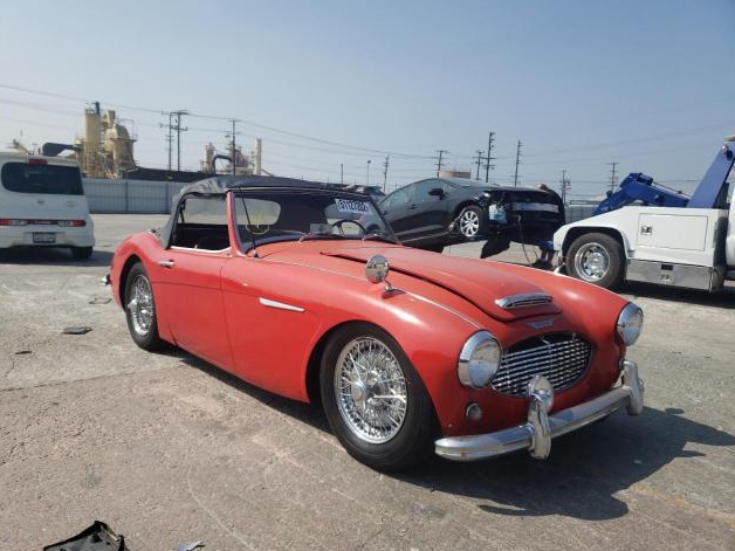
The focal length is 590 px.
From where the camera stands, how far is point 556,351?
311 centimetres

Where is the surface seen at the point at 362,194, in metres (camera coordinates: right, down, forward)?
(-0.04, -0.68, 4.96)

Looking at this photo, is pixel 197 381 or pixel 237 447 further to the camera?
pixel 197 381

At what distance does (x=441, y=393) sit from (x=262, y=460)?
109cm

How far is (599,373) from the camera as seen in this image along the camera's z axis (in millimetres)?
3303

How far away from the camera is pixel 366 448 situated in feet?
9.80

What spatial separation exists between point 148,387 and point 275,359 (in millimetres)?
1274

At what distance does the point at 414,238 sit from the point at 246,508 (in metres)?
8.28

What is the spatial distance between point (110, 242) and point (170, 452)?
43.4ft

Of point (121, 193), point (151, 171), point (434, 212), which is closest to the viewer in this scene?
point (434, 212)

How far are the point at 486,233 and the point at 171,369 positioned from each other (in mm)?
6296

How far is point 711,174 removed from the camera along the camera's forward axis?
896 cm

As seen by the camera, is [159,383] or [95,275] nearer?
[159,383]

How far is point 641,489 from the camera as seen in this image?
292 centimetres

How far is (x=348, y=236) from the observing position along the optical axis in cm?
452

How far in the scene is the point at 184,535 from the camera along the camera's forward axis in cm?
242

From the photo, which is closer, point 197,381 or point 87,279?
point 197,381

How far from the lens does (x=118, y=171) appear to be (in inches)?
1753

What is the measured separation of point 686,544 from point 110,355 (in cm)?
430

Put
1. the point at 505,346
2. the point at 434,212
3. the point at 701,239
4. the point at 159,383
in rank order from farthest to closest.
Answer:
the point at 434,212
the point at 701,239
the point at 159,383
the point at 505,346

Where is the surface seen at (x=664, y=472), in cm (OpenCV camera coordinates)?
(158, 105, 313)

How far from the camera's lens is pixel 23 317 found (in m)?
6.11

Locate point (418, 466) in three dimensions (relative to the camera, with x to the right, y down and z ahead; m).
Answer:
(0.26, 0.97, 2.97)
